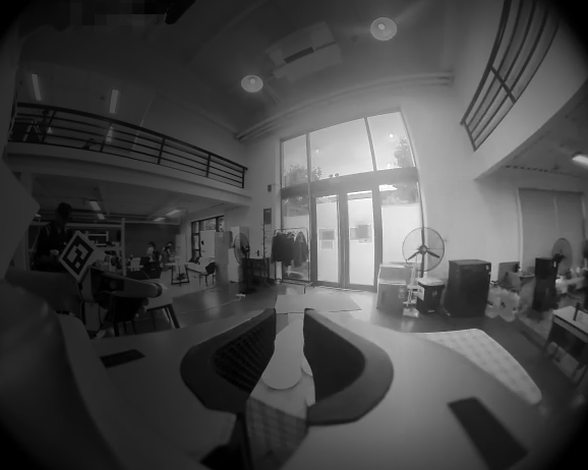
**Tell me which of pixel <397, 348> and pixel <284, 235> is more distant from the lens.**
Pixel <284, 235>.

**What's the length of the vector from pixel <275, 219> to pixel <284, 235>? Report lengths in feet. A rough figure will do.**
2 ft.

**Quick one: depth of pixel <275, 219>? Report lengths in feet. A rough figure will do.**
13 ft.

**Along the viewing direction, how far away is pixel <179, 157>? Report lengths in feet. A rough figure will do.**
9 ft.

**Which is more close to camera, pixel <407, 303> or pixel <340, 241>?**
Pixel <407, 303>.

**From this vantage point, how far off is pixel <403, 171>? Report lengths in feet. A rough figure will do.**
9 ft.

